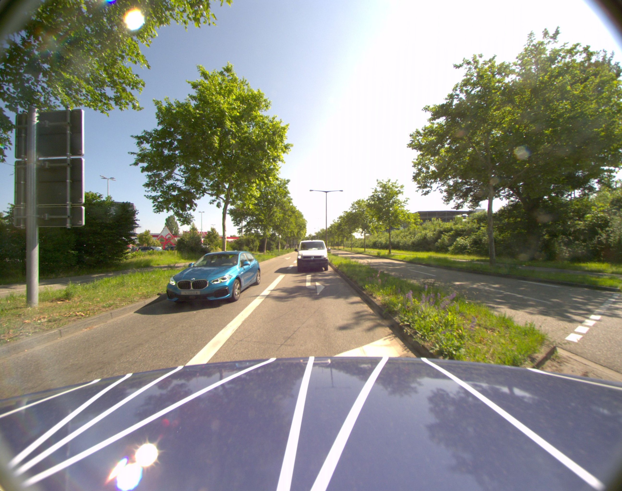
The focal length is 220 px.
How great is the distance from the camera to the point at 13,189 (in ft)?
18.3

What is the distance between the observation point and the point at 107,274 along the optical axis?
13.1 m

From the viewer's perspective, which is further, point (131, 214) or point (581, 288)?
point (131, 214)

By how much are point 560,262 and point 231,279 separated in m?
26.8

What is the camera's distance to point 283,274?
12.7 meters

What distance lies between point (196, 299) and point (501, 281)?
14.0 metres

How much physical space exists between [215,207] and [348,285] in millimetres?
14721

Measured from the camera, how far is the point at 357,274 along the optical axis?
35.1 feet

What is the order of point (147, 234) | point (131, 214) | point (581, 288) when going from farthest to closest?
point (147, 234)
point (131, 214)
point (581, 288)

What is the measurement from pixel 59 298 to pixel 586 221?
115 ft

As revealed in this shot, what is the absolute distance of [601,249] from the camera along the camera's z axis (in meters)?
17.0

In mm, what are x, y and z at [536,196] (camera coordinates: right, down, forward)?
(13598, -3127, 13238)

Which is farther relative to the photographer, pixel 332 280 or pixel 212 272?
pixel 332 280

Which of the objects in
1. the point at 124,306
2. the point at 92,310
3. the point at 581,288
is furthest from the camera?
the point at 581,288

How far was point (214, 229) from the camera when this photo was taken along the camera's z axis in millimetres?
48762

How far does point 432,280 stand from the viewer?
11.3 metres

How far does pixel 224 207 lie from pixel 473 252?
31860 millimetres

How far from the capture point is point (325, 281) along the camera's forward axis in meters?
10.7

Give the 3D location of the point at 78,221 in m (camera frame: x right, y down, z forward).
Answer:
(-5.73, -0.66, 5.34)

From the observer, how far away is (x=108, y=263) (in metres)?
13.9

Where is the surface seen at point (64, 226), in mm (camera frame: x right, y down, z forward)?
(-6033, -515, 5325)

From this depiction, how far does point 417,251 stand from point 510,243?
2005 cm

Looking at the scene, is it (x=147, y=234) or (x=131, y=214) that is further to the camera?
(x=147, y=234)
